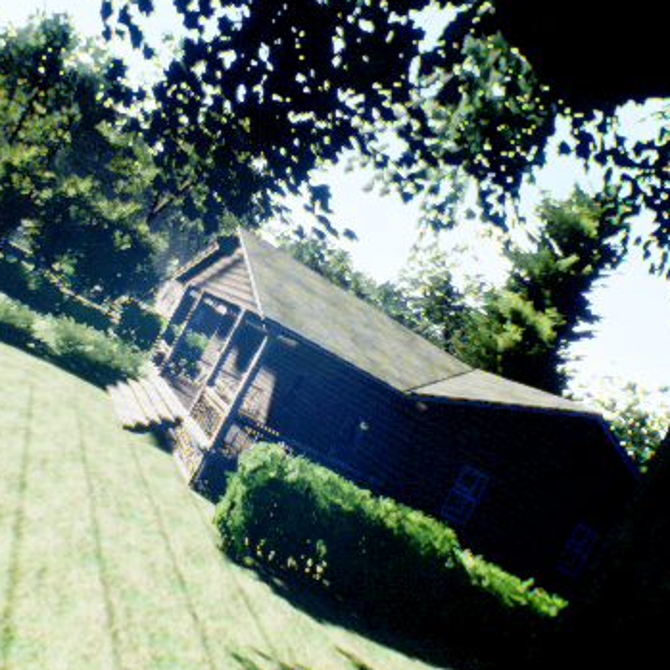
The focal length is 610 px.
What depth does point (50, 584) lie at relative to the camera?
7.47 m

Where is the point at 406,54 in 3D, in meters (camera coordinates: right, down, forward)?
(0.52, -2.15, 4.75)

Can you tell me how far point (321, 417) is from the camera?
69.3ft

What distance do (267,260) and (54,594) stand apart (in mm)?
12083

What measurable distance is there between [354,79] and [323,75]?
0.33m

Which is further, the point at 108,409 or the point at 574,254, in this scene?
the point at 574,254

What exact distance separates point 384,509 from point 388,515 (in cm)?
37

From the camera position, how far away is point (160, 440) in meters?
17.4

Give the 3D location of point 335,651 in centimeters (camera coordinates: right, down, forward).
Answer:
(-5, 525, 1037)

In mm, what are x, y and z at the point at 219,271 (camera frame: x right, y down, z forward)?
(-4051, -2215, 20897)

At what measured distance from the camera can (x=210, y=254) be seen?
21.0 m

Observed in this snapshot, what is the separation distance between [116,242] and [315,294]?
18.7 meters

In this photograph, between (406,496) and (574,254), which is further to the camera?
(574,254)

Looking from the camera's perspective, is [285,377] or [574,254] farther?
[574,254]

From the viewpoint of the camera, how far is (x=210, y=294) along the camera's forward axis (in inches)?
885

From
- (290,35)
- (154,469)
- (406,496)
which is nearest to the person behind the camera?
(290,35)

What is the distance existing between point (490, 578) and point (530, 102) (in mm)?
10111

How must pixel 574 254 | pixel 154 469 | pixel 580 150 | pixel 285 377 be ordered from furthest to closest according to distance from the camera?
pixel 574 254, pixel 285 377, pixel 154 469, pixel 580 150

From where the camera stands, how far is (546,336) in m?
32.6

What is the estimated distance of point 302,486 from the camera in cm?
1211

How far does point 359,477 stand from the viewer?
17932 millimetres

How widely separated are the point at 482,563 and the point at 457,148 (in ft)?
31.4

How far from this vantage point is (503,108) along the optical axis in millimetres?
11725
